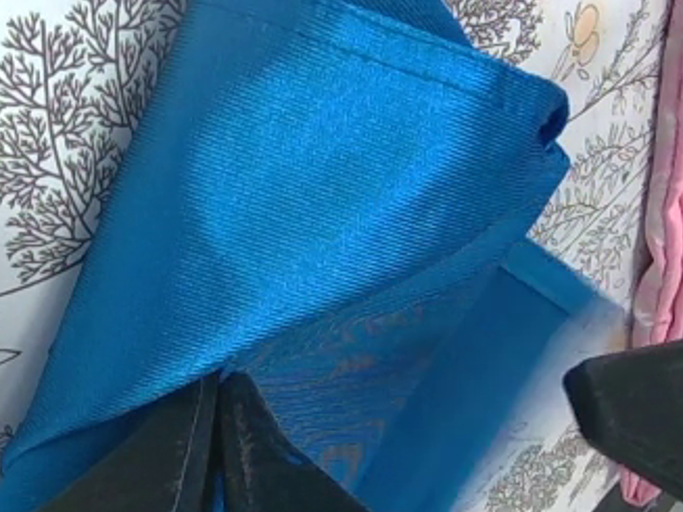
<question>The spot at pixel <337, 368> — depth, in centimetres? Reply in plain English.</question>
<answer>In this image, the depth of the spot at pixel <337, 368> is roughly 17 centimetres.</answer>
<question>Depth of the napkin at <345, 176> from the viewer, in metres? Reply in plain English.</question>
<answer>From where the picture was taken, the napkin at <345, 176> is about 0.12 metres away.</answer>
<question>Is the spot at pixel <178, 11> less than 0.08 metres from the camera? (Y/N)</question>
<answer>N</answer>
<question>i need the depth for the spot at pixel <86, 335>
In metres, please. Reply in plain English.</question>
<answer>In this image, the depth of the spot at pixel <86, 335> is roughly 0.12 metres.</answer>
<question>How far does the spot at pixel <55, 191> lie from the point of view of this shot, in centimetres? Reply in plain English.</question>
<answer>In this image, the depth of the spot at pixel <55, 191> is roughly 11 centimetres.</answer>
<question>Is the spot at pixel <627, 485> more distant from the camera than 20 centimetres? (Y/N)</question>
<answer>Y</answer>
